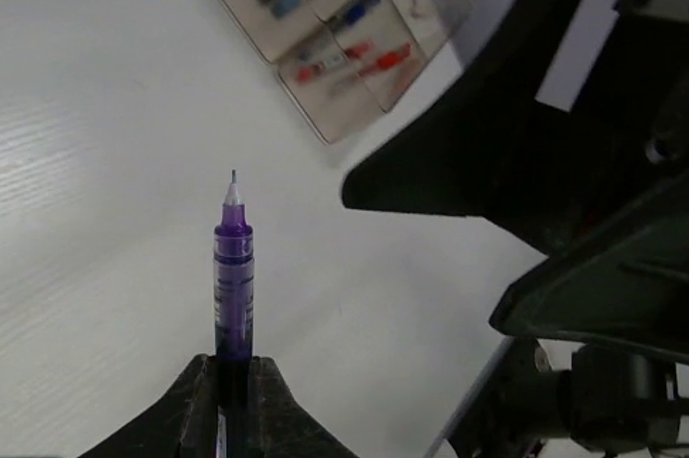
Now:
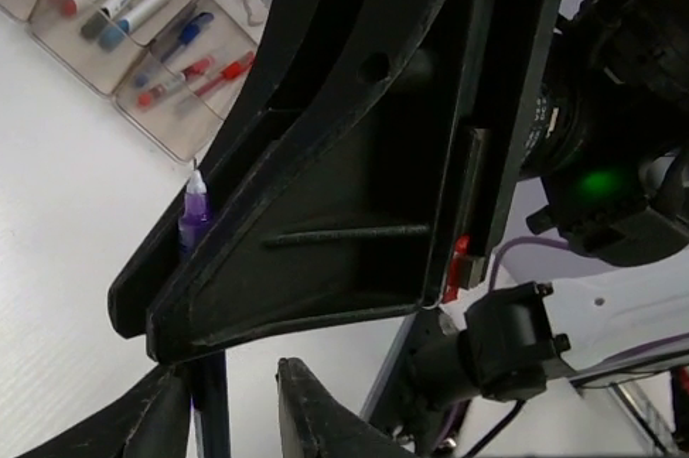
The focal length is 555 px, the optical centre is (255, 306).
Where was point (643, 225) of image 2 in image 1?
moved
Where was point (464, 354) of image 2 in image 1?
[563, 394]
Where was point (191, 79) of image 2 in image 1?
[349, 62]
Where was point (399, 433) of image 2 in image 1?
[477, 456]
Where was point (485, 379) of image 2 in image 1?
[581, 422]
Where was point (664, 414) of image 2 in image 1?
out of view
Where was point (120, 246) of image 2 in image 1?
[258, 215]
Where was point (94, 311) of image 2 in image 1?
hidden
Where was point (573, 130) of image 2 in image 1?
out of view
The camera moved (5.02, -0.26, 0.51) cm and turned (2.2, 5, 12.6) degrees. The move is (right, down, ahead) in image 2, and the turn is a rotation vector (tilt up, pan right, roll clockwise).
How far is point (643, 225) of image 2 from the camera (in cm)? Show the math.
Match in image 1: it moved, so can't triangulate
Estimated depth ~ 21.3 cm
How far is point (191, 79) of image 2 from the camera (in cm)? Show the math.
Match in image 1: (349, 62)
Lens distortion: small
Corrected for the turn = (349, 62) rotated by (-2.2, -5, -12.6) degrees = (247, 79)
Parallax in x = 247 - 191 = 56 px
Pixels from centre = 247 - 255 = -8 px
Depth = (focal length * move right - pixels from centre * move ahead) / parallax = (555 * 5.02 - (-8) * 0.51) / 56 = (2786.1 - (-4.08)) / 56 = 2790.18 / 56 = 49.8 cm
